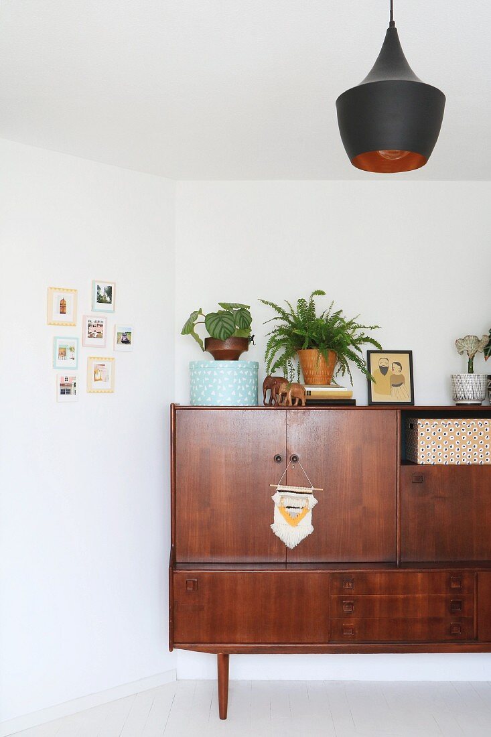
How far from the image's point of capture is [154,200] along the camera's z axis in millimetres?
3271

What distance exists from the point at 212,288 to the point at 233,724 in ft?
6.85

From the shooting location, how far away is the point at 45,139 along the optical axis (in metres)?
2.81

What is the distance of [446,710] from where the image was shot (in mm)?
2959

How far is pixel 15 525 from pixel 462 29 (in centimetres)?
257

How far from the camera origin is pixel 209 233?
11.0ft

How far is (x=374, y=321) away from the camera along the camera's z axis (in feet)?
11.0

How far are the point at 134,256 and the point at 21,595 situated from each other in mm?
1688

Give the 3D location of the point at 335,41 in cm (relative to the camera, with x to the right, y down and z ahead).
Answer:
(29, -104, 201)

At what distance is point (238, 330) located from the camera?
3023mm

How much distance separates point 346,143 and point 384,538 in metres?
2.02

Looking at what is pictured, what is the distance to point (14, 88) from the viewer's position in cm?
233

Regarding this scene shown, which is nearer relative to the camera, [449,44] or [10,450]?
[449,44]

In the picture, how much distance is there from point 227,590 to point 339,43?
219cm

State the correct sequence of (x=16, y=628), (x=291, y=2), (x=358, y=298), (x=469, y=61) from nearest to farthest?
(x=291, y=2) → (x=469, y=61) → (x=16, y=628) → (x=358, y=298)

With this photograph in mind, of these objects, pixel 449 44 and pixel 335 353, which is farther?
pixel 335 353

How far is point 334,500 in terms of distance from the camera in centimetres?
289

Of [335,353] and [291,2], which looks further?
[335,353]

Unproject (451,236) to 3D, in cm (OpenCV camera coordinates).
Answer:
(110, -71, 338)

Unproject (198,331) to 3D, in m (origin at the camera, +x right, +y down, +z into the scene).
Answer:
(-0.25, -0.20, 3.32)

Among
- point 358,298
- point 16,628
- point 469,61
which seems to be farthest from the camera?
point 358,298

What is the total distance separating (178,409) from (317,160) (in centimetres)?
138

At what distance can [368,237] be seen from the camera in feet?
11.1
